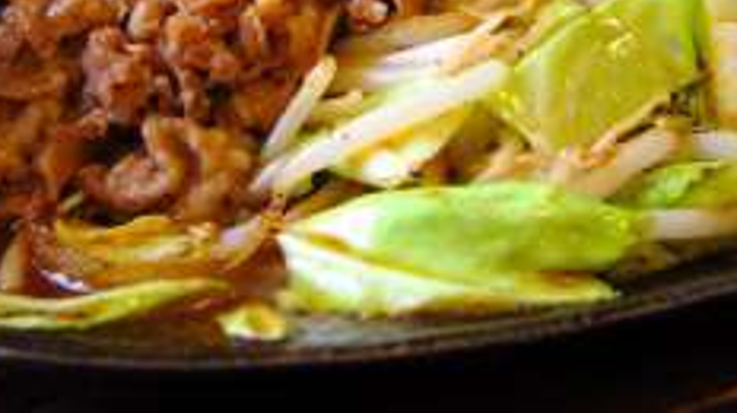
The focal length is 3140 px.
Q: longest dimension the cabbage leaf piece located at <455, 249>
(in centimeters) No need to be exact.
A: The span of the cabbage leaf piece located at <455, 249> along its longest direction is 5cm.
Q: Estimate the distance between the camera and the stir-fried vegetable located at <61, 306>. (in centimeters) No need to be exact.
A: In camera coordinates, the stir-fried vegetable located at <61, 306> has a depth of 45cm.
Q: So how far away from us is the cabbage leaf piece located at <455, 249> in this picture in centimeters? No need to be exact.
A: The cabbage leaf piece located at <455, 249> is at a depth of 46cm.
